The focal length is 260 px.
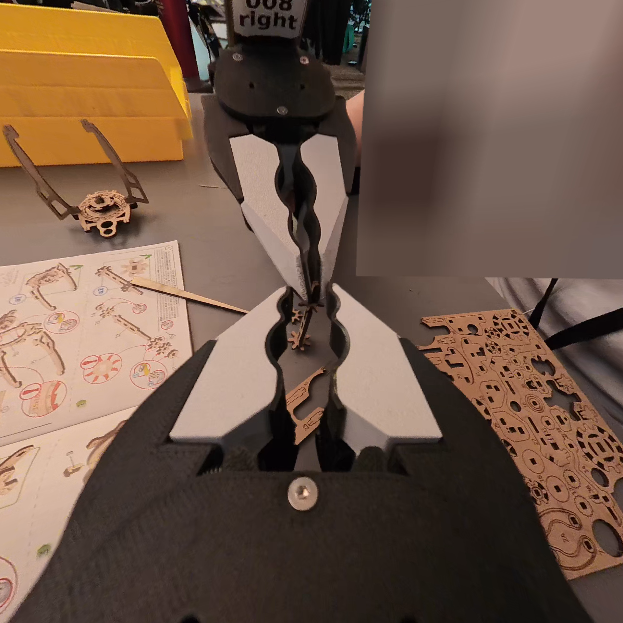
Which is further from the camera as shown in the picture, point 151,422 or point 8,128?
point 8,128

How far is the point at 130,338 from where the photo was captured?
19.0 cm

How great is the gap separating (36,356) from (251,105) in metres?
0.21

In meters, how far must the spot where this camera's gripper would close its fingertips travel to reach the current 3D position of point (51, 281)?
0.22

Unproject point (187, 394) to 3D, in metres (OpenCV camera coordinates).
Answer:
(-0.035, 0.024, 0.075)

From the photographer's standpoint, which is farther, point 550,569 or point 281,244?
point 281,244

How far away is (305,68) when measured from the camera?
0.16m

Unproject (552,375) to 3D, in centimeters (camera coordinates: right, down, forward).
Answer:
(19.2, 5.1, 20.8)

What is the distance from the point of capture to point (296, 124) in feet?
0.53

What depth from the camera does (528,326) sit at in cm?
23.2

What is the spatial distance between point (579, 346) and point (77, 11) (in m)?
0.69

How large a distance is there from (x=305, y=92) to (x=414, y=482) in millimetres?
201

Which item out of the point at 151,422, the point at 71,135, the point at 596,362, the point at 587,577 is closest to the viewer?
the point at 151,422

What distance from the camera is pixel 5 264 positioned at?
0.22 meters

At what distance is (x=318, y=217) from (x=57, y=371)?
19.4cm

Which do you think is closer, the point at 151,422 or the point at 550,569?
the point at 550,569

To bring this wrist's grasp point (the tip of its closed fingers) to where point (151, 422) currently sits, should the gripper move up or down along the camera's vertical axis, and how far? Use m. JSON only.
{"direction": "down", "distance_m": 0.043}

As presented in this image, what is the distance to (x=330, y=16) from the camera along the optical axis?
2.34 m

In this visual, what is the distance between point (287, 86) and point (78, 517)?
0.685 ft

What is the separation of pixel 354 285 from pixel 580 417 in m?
0.19

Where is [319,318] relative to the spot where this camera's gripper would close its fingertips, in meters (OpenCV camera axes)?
(0.007, 0.020, 0.067)

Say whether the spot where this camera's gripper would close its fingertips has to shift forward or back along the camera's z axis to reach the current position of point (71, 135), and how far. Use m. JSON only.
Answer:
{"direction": "forward", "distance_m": 0.136}

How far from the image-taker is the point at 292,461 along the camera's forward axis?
0.15m

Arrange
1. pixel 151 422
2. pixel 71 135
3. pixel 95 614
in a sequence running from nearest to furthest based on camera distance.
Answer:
1. pixel 95 614
2. pixel 151 422
3. pixel 71 135

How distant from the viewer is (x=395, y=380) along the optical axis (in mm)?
78

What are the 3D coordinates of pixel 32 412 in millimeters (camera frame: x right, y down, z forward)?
(-165, 60, 155)

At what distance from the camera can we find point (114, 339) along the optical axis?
0.618 ft
